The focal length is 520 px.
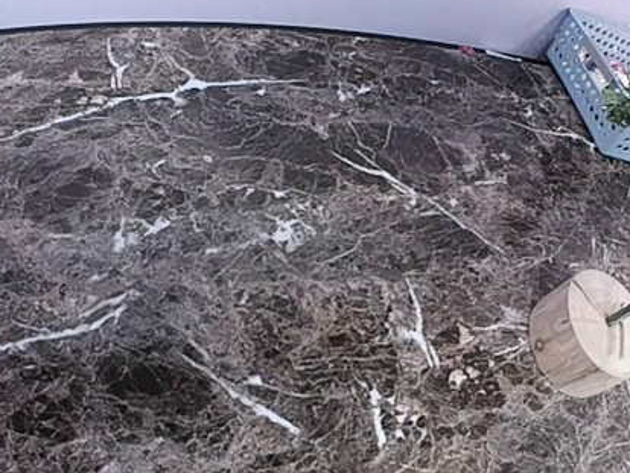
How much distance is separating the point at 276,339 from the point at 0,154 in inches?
9.62

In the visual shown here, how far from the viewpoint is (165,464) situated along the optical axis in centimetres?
26.5

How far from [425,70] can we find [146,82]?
0.970 ft

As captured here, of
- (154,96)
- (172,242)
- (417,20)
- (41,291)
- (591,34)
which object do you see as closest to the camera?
(41,291)

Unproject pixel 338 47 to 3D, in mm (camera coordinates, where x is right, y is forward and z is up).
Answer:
(24, 517, 195)

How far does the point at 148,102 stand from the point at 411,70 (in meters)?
0.281

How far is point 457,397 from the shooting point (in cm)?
34.2

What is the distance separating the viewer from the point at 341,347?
0.338 metres

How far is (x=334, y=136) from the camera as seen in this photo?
0.443 metres

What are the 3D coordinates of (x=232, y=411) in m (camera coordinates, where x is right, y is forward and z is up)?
(-0.049, 0.294, -0.103)

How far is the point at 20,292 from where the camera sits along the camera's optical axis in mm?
290

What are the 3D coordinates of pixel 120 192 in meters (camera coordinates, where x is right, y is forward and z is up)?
(-0.137, 0.351, 0.032)

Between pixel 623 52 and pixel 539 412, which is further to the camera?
pixel 623 52

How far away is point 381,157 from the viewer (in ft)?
1.461

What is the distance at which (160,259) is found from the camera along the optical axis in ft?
1.093

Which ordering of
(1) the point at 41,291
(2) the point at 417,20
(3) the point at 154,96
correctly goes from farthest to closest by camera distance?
(2) the point at 417,20 > (3) the point at 154,96 > (1) the point at 41,291

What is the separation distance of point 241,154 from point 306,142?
0.194 ft

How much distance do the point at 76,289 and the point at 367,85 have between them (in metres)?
0.331

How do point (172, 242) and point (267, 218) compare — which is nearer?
point (172, 242)

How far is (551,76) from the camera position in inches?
25.40

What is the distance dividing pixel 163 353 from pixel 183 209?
0.352 feet

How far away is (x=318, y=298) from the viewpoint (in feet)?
1.159

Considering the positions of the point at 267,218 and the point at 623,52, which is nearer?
the point at 267,218
